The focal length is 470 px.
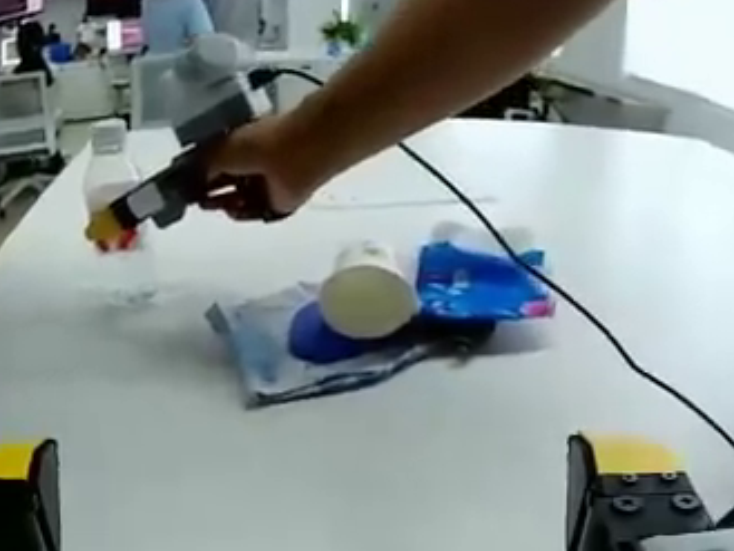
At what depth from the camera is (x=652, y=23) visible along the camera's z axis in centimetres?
224.2

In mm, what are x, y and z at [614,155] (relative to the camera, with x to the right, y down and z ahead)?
(676, -306, 1122)

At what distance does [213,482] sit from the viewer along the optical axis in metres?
0.265

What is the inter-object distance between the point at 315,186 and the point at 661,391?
0.350 meters

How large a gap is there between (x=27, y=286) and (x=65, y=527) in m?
0.321

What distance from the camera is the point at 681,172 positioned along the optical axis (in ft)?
3.493

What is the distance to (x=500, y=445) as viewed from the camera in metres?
0.313

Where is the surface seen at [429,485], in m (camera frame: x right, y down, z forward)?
(0.043, 0.133, 0.281)

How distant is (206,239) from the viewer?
553mm

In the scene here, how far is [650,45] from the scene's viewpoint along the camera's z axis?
231.5 cm

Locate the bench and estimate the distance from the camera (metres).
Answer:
[431, 500], 0.270 metres

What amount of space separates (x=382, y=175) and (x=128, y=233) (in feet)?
1.709

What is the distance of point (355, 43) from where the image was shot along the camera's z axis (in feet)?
11.308

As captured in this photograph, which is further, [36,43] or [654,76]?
[654,76]

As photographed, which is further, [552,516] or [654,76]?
[654,76]

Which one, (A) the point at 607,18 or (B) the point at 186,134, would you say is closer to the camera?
(B) the point at 186,134

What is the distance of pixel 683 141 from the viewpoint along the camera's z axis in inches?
60.65

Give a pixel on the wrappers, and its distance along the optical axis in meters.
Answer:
(462, 284), 0.419 meters

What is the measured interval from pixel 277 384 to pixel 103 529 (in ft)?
0.540
